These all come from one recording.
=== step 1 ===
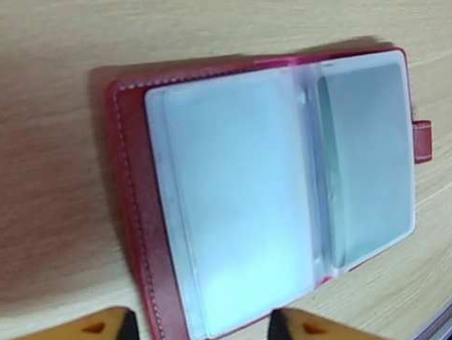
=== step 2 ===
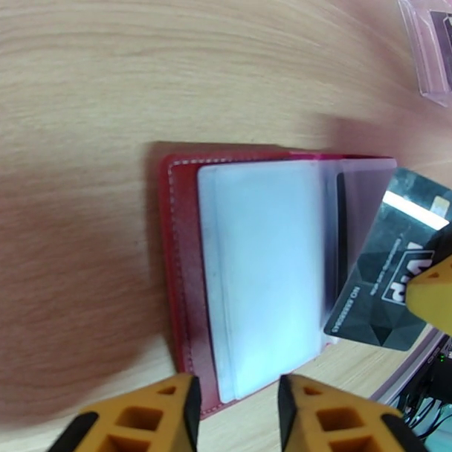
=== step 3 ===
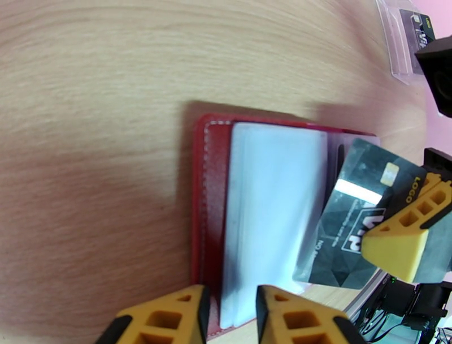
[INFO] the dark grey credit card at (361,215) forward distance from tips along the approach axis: 3.0cm.
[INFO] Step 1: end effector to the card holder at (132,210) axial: 4.0cm.
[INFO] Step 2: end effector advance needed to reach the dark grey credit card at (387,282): 4.5cm.
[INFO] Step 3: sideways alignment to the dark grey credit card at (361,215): 6.8cm to the right.
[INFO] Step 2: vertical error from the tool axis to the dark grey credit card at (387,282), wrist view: 0.5cm up.
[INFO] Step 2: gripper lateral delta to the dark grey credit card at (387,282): 6.8cm to the right.
